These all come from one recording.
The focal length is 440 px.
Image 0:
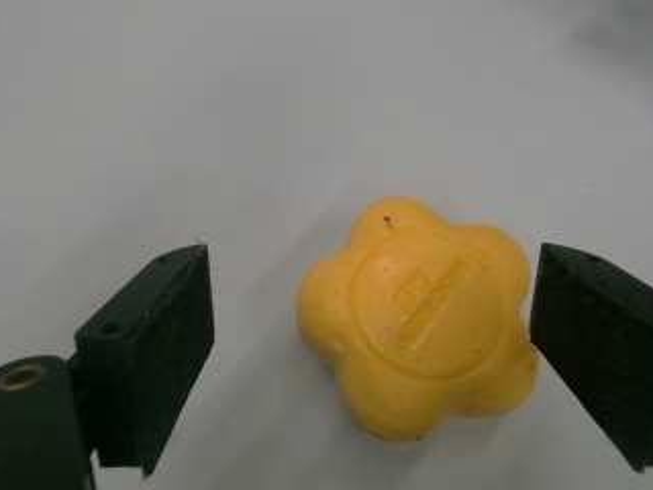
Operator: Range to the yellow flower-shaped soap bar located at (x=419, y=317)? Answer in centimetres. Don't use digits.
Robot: eleven centimetres
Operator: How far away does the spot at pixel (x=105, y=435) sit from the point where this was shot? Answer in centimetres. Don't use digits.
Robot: seven centimetres
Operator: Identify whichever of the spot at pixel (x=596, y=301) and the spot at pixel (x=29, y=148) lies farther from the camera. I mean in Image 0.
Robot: the spot at pixel (x=29, y=148)
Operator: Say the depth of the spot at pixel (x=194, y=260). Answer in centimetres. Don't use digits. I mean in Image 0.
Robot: nine centimetres
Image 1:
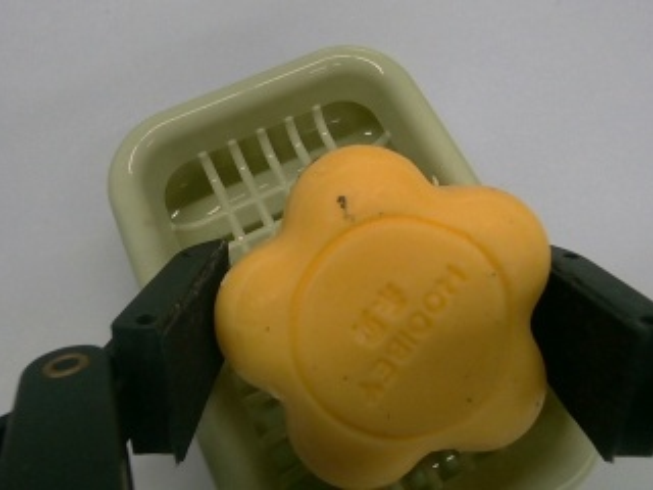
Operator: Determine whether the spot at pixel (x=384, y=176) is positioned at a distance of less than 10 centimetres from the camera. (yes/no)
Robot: yes
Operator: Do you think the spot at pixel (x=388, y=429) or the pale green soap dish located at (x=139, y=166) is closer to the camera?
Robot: the spot at pixel (x=388, y=429)
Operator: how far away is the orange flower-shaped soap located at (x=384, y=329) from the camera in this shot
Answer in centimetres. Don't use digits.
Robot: seven centimetres
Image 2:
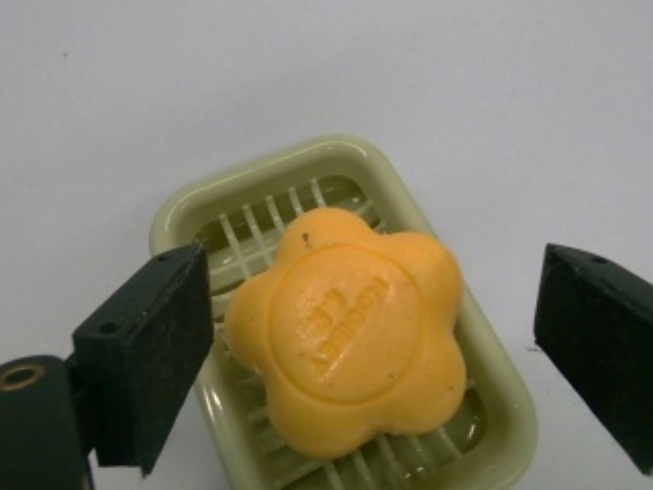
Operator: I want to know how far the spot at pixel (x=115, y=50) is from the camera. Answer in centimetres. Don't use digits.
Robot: twenty-one centimetres
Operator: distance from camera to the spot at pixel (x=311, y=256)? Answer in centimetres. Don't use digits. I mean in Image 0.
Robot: fifteen centimetres
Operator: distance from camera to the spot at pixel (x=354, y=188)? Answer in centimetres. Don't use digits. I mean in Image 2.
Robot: sixteen centimetres
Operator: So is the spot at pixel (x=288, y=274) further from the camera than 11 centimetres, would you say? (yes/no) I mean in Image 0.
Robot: yes
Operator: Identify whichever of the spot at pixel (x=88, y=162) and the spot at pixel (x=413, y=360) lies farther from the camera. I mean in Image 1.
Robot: the spot at pixel (x=88, y=162)
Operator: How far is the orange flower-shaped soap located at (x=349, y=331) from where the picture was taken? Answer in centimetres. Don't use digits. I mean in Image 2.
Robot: ten centimetres
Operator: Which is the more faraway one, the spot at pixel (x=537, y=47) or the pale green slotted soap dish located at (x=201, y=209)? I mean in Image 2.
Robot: the spot at pixel (x=537, y=47)
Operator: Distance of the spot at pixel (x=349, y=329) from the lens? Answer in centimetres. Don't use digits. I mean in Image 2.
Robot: ten centimetres
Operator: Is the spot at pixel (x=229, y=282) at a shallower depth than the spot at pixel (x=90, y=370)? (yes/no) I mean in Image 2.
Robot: no
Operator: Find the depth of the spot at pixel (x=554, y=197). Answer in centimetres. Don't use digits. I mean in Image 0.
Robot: sixteen centimetres
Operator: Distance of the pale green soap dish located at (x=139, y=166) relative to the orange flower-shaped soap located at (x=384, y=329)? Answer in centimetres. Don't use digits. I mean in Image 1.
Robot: eight centimetres
